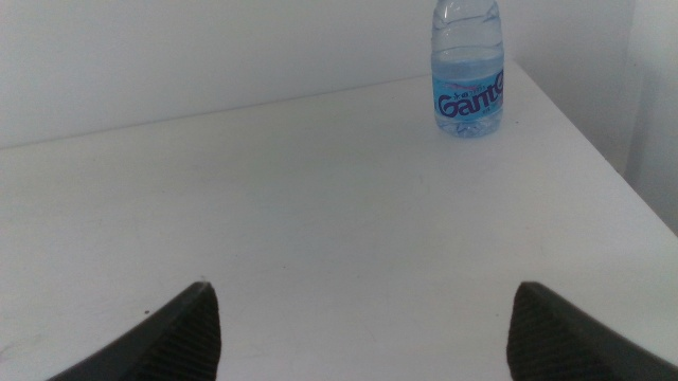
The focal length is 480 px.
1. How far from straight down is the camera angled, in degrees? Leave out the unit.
56
